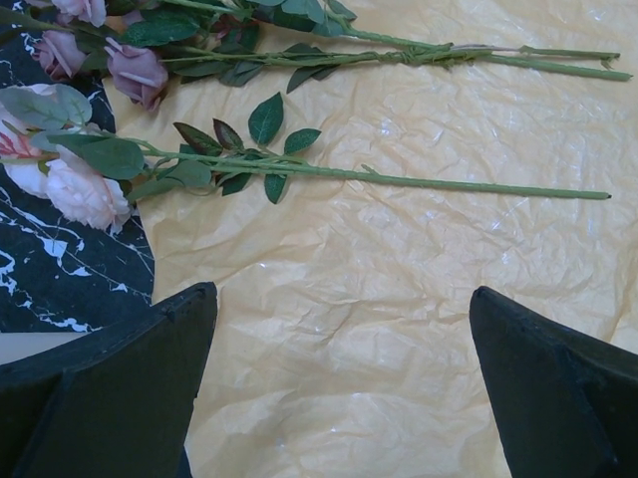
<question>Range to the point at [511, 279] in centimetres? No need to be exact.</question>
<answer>30</answer>
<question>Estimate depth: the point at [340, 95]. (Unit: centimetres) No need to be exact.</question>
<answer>34</answer>
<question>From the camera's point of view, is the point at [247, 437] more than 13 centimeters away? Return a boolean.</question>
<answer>true</answer>
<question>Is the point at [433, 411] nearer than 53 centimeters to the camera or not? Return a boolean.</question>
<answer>true</answer>
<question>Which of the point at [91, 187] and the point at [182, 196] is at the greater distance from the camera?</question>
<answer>point at [182, 196]</answer>
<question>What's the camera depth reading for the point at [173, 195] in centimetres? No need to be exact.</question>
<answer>34</answer>
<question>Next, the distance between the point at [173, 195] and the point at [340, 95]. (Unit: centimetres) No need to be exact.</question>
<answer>15</answer>
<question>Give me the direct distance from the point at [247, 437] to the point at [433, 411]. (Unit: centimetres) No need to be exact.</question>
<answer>13</answer>
